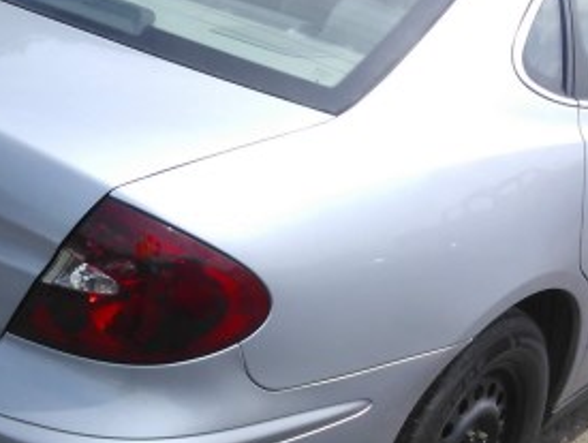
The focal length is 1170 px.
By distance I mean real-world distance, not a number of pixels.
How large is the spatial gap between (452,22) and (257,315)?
95 centimetres

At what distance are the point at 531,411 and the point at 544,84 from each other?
2.71 feet

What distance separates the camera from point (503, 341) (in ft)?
8.89

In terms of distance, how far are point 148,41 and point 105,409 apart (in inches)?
37.3

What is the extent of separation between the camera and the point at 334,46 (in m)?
2.65

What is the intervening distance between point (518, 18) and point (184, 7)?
0.80 metres

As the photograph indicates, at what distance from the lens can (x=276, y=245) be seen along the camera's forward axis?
211 cm

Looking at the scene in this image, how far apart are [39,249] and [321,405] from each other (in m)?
0.62

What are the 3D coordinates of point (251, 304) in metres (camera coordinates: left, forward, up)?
(0.08, 2.07, -0.15)

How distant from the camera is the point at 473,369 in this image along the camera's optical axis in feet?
8.61

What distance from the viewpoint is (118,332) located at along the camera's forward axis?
6.68 ft

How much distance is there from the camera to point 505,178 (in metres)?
2.58

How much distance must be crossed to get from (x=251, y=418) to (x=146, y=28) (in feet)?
3.32

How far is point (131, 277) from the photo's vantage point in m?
2.02

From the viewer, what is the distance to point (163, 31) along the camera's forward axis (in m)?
2.68

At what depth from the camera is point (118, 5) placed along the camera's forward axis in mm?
2811

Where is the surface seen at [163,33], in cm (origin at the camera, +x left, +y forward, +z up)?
(30, 267, 43)

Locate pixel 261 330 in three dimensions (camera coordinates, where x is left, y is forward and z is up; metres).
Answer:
(0.06, 2.09, -0.20)
